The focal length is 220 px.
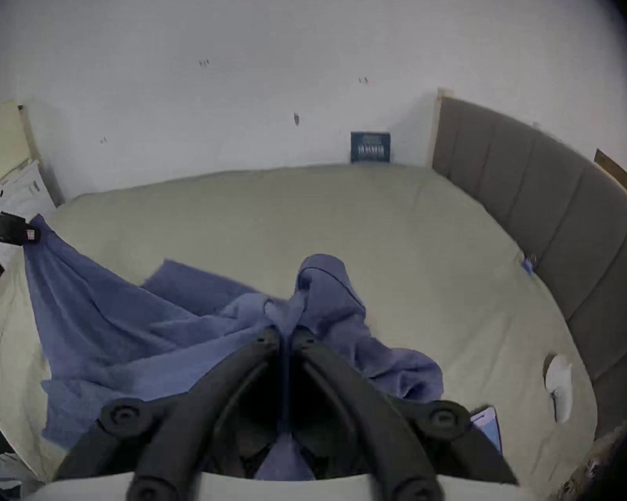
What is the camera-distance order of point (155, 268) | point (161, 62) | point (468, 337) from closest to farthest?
1. point (468, 337)
2. point (155, 268)
3. point (161, 62)

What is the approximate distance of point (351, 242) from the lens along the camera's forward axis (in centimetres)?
49.3

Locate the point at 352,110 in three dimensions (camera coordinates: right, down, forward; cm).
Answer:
(17.0, -55.6, 76.8)

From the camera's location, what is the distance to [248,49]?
56.4 centimetres

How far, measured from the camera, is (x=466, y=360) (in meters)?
0.280

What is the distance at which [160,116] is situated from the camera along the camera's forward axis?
67.6 centimetres

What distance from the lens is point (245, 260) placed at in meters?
0.458

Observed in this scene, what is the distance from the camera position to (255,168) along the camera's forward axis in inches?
35.46

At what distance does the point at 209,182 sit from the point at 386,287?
74.3 cm

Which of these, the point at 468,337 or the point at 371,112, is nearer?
the point at 468,337

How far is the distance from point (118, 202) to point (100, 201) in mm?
204

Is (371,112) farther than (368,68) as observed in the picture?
Yes

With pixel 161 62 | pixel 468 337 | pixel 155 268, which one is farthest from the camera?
pixel 161 62

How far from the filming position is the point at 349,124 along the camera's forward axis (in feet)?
2.650

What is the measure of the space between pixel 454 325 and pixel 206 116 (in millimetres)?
1028

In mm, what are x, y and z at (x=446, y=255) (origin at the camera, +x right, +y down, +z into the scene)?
(294, 15, 441)

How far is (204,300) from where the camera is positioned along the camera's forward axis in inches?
14.08

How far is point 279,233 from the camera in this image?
0.525 meters

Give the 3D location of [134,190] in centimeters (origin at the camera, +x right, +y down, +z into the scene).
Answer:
(-83.7, -27.1, 78.7)

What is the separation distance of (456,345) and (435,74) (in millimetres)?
991

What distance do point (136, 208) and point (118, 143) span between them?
455 millimetres

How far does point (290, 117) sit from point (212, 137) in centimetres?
33.7

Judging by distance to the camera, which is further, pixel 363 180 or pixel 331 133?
pixel 331 133
